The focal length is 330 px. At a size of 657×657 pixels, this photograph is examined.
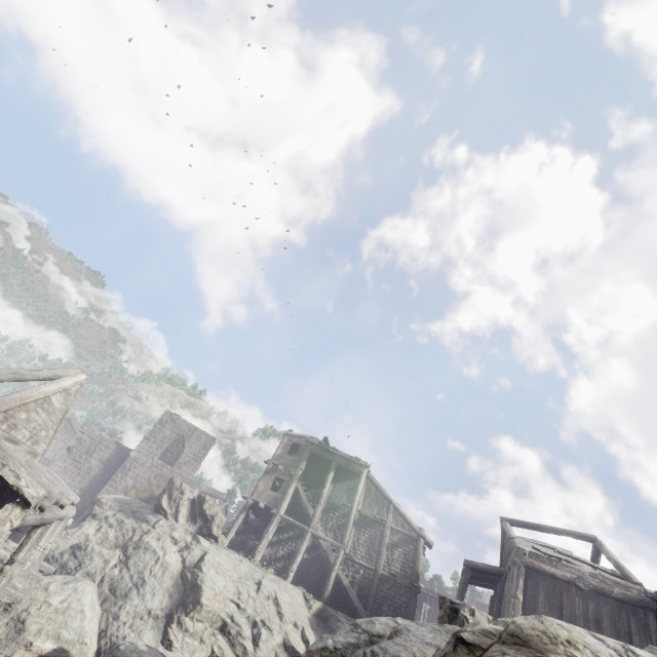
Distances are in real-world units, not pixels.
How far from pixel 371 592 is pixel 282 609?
7.97 metres

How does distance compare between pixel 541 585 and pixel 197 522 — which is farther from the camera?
pixel 197 522

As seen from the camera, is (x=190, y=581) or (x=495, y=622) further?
(x=190, y=581)

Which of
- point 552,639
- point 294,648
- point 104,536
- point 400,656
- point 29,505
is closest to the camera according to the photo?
point 552,639

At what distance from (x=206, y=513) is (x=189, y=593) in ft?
13.8

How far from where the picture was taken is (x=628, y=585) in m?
14.7

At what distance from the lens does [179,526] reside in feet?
57.8

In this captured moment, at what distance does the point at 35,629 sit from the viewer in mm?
11930

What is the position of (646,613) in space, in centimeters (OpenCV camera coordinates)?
(1347, 1208, 1393)

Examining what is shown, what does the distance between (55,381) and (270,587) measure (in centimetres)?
1411

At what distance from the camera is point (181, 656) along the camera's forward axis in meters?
12.9

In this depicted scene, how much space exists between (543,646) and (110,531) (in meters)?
21.9

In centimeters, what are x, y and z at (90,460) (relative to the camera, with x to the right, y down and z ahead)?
(-2191, 1216, 3028)

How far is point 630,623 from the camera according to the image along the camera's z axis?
13859 millimetres

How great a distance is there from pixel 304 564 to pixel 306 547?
93 cm

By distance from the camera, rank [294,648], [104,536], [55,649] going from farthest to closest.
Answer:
[104,536] → [294,648] → [55,649]

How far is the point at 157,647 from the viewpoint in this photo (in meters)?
12.9

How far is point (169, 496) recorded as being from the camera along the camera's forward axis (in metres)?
19.0

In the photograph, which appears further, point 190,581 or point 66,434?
point 66,434

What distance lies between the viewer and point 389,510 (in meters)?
24.4

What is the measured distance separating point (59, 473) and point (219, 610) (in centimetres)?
2372

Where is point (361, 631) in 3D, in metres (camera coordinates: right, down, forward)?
(0.65, 5.88, 6.36)

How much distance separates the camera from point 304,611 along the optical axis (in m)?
17.1
